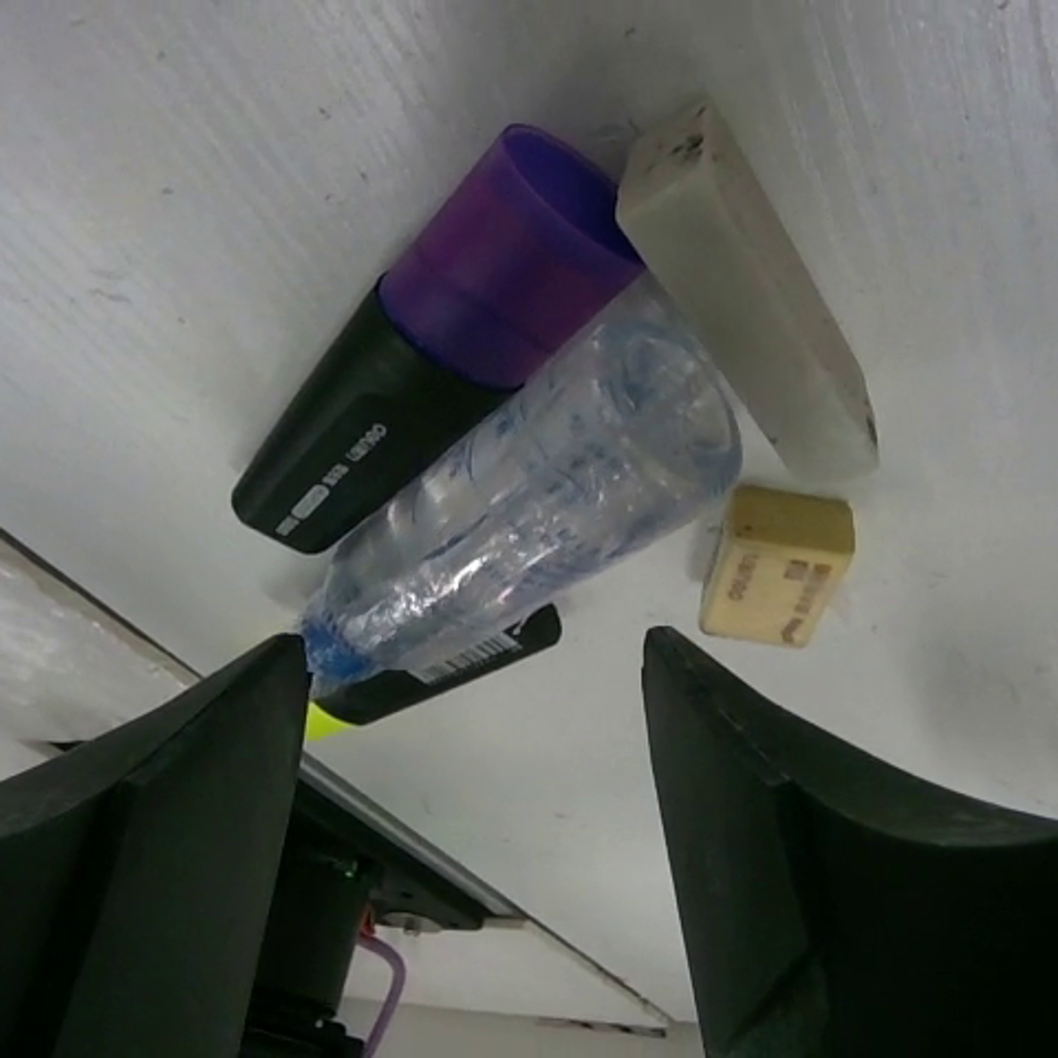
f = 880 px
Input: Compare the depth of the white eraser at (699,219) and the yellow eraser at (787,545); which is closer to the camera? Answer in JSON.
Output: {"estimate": "white eraser"}
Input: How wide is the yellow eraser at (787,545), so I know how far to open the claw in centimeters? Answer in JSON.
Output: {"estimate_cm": 2.2}
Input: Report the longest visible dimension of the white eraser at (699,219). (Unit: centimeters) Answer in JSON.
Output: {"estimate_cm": 5.6}
